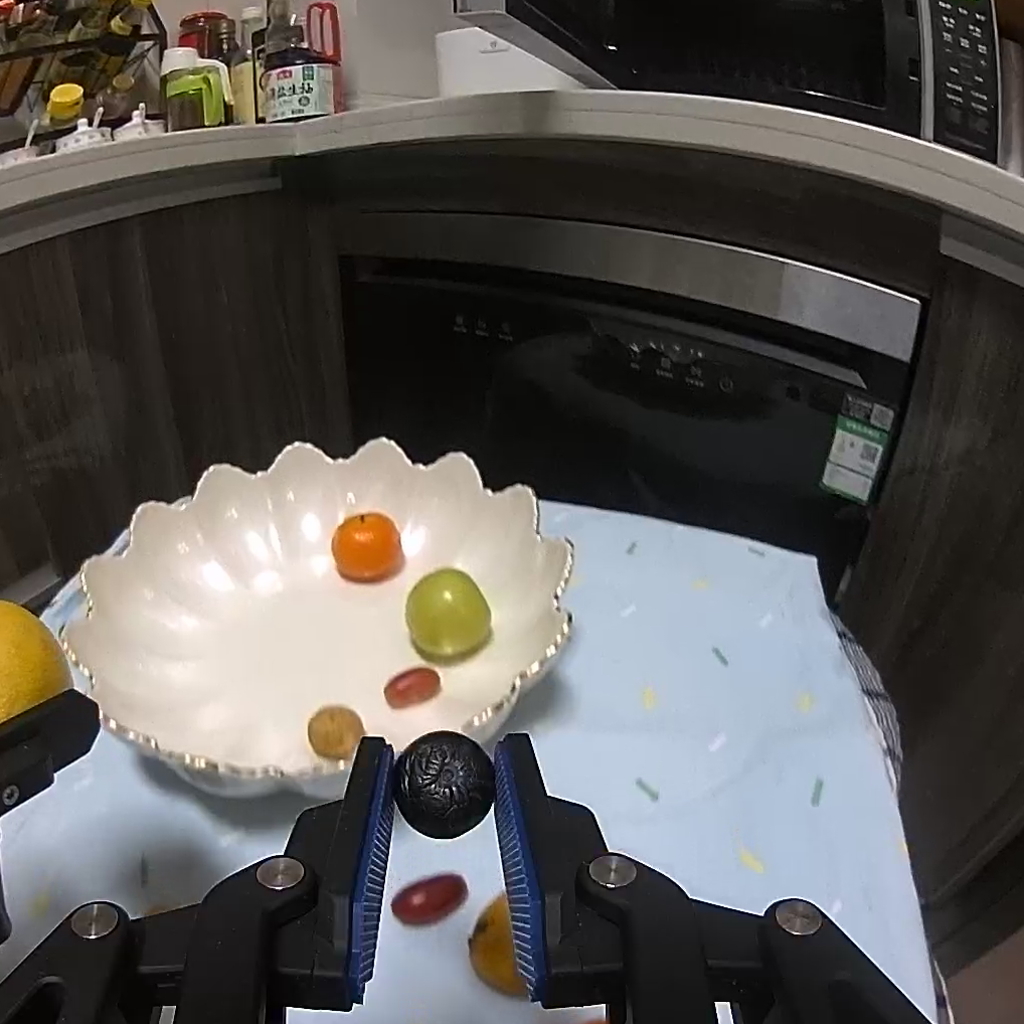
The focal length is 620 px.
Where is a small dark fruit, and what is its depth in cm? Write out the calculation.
Position in the image: (441, 777)
Edge pixels: (444, 731), (444, 838)
Apparent size = 838 - 731 = 107 px
Real size: about 2.1 cm
Distance from the camera = focal length * real size / apparent size = 620 * 2.1 / 107 = 12.2 cm
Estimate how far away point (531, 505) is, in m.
0.371
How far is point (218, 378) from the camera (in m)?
0.626
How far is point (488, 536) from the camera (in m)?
0.394
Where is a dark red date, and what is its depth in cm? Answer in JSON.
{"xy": [430, 899], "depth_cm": 23.5}
